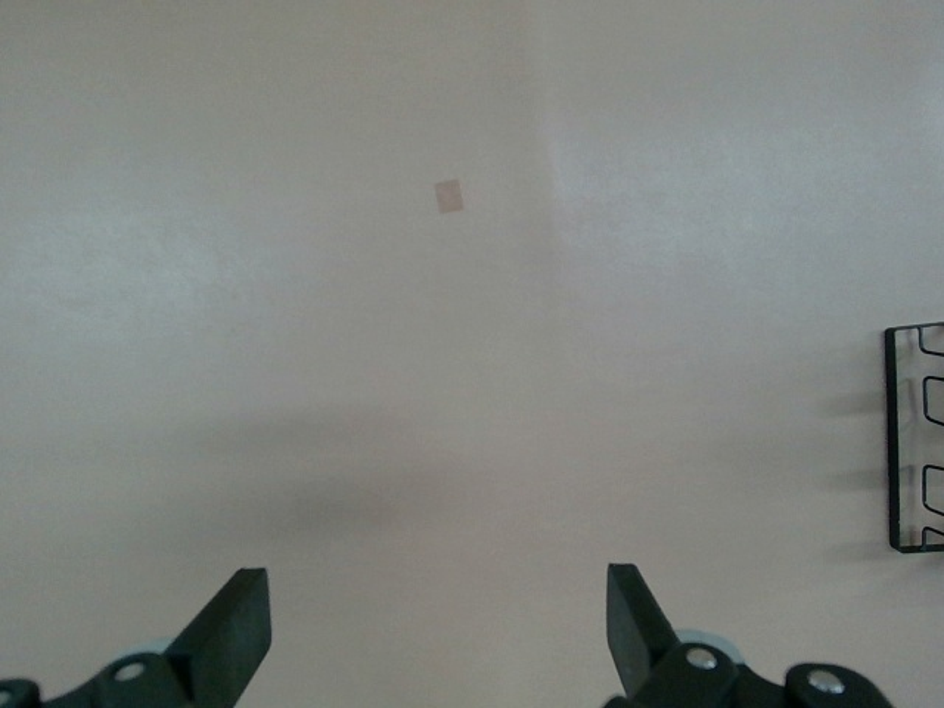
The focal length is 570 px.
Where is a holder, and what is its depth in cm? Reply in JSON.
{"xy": [913, 438], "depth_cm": 56.4}
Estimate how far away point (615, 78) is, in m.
0.536
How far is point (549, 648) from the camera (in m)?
0.598
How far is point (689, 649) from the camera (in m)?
0.107
